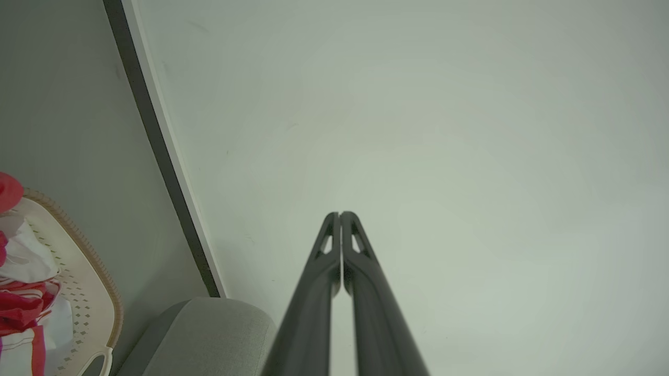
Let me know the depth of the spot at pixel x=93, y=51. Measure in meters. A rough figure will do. 0.48 meters
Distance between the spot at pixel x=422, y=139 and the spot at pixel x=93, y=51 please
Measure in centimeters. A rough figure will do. 73 centimeters
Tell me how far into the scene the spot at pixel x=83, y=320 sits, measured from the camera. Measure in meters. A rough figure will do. 0.39 meters
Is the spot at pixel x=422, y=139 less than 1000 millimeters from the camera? yes
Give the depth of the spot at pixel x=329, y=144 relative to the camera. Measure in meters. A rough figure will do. 0.65 meters
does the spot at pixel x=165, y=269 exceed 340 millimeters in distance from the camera yes
